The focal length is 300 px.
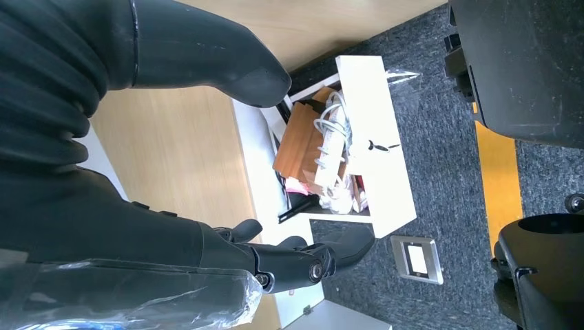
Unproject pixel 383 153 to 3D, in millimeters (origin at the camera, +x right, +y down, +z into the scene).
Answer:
(193, -33, 630)

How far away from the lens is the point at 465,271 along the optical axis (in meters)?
0.634

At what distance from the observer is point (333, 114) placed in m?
0.590

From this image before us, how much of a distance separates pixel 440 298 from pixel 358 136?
44.6cm

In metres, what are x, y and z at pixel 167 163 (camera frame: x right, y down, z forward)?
(-0.263, -0.011, 0.628)

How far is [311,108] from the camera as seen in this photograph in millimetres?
649

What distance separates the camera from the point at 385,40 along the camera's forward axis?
62.0 cm

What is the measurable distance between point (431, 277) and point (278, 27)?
63.1 cm

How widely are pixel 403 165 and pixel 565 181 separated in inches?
10.79

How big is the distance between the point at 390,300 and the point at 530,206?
1.404 feet

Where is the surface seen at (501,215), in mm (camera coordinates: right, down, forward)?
(400, 89, 563)

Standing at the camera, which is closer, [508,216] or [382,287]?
[508,216]

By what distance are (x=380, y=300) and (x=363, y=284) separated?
0.204ft

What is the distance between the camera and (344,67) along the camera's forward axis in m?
0.554

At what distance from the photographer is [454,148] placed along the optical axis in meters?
0.590

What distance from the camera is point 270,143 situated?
2.543ft

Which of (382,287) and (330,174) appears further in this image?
(382,287)

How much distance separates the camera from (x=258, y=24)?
0.448 m

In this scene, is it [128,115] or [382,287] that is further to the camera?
[382,287]

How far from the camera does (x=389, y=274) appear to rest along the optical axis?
78.0 centimetres

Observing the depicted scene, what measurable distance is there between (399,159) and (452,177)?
11.3 cm
